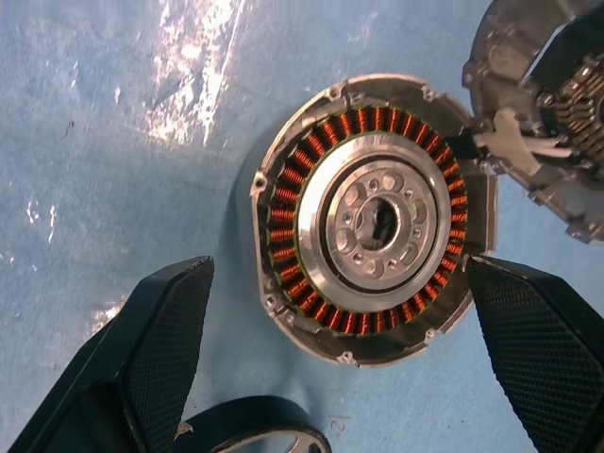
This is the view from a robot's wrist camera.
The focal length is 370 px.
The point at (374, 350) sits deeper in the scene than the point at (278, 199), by 21 mm.
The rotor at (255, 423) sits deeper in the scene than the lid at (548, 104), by 31 mm.
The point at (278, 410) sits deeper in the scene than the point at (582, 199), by 38 mm.
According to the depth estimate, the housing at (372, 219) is 133 mm from the camera.
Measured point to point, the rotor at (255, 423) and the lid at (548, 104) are 145 mm apart.
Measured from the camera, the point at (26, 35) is 111 mm away.
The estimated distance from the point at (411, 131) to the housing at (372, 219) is 34 mm.
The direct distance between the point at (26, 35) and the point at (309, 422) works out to 175 mm.
